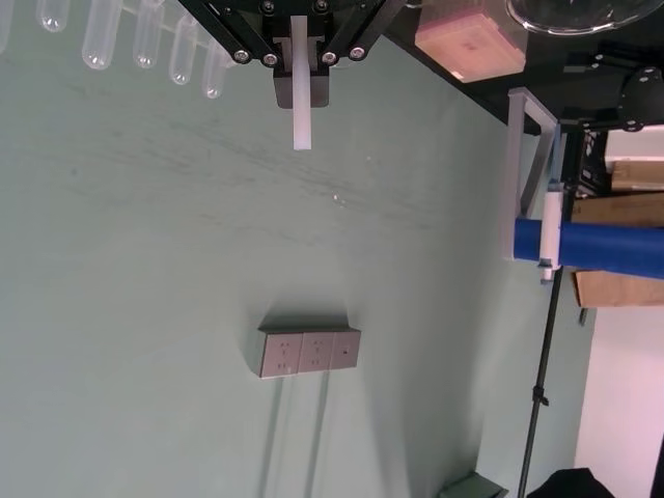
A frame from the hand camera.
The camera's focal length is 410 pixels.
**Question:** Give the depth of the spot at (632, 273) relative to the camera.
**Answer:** 56.4 centimeters

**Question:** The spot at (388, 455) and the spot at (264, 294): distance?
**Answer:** 66.5 centimeters

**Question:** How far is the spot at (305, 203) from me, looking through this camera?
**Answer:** 85.4 centimeters

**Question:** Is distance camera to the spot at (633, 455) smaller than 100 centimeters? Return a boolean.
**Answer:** false

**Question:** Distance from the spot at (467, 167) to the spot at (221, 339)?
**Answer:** 91.0 centimeters

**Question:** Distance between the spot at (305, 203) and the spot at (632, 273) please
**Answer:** 56.7 centimeters

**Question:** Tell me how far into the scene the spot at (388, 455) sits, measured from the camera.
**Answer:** 113.6 centimeters

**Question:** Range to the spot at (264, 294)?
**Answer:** 80.7 centimeters

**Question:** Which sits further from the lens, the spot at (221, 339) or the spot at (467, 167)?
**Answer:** the spot at (467, 167)

